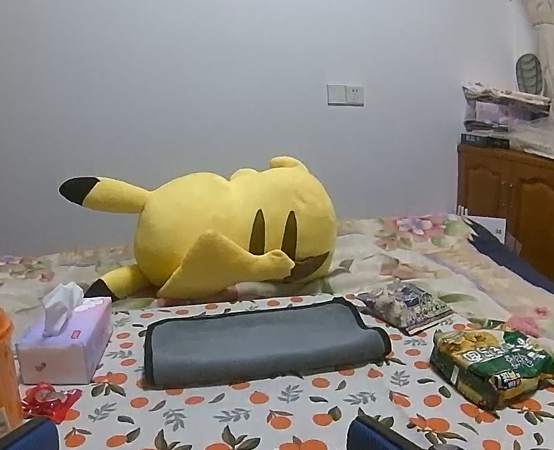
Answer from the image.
Along the viewing direction, how far away is the purple snack pack at [407, 306]? Reply in plain English. Around 25.6 inches.
please estimate depth for the green snack pack at [495, 367]
Reply in plain English. About 17.5 inches from the camera.
Verify: the yellow plush toy at [232, 237] has smaller depth from the camera than the lilac tissue box at [66, 342]. no
In this image, is the grey towel at [262, 344] over 42 inches away from the camera? no
The green snack pack at [495, 367] to the surface at [462, 77], how far? Reply in plain English. Somewhere around 76.9 inches.
If I drew a straight line from the purple snack pack at [407, 306] to the lilac tissue box at [66, 342], how long would it be? Reply in plain English. 18.8 inches
the camera and the surface at [131, 131] more than 110 inches apart? no
